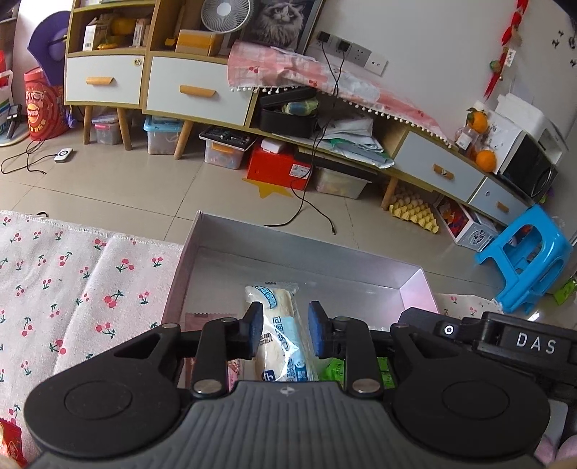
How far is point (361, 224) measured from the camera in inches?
38.27

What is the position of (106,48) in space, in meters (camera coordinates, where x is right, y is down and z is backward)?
(-0.625, -0.685, -0.576)

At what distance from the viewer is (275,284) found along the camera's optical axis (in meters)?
0.25

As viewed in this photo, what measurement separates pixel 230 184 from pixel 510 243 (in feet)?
4.84

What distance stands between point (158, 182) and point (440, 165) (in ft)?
3.40

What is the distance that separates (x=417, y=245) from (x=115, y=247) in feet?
3.46

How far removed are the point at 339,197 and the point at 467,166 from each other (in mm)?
573

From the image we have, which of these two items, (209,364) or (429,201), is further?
(429,201)

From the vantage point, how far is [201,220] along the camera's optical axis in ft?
0.73

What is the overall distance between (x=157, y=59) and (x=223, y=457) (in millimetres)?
935

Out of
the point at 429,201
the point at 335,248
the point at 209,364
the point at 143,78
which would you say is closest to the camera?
the point at 209,364

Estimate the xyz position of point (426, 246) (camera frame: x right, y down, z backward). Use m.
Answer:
(0.593, 0.005, -1.028)

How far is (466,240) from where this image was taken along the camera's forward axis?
1.13 metres

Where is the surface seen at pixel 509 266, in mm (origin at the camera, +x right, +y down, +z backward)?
(1018, 98, -910)

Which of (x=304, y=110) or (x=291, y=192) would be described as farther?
(x=291, y=192)

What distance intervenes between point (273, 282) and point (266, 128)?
70.4cm

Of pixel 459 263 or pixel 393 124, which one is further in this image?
pixel 459 263

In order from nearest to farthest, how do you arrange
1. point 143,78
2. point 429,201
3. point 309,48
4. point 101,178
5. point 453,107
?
point 143,78
point 101,178
point 309,48
point 453,107
point 429,201

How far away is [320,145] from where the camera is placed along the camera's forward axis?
848 mm

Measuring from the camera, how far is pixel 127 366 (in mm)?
60

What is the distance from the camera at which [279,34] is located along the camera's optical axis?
2.563 feet

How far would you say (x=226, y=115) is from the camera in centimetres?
78.3

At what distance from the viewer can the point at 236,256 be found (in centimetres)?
25.5
